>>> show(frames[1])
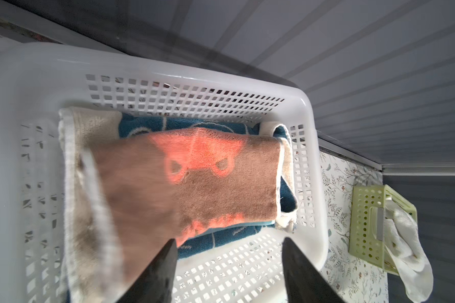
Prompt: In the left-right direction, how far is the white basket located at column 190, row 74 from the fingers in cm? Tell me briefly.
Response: Should be 3.7 centimeters to the left.

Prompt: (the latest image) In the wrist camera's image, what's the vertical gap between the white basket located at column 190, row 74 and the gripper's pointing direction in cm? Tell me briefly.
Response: Target offset 7.3 centimeters up.

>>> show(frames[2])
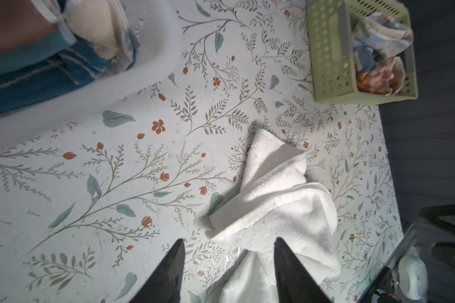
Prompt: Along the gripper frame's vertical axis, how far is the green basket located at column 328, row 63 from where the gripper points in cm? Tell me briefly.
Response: Move 7.9 centimeters up.

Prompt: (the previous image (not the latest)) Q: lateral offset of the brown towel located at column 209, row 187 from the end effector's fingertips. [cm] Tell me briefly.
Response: For the brown towel located at column 209, row 187: 2.5 centimeters to the left.

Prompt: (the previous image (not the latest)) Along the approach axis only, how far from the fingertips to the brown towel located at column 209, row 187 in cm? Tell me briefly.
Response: I'd say 13.3 centimeters.

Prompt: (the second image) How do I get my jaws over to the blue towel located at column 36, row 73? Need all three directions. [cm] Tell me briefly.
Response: Approximately 16.5 centimeters to the left, 7.6 centimeters up and 10.2 centimeters forward.

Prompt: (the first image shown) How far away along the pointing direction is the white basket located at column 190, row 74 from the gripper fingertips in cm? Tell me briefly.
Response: Looks like 13.2 centimeters.

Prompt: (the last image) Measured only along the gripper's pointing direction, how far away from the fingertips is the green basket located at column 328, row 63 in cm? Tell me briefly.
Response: Looks like 30.2 centimeters.

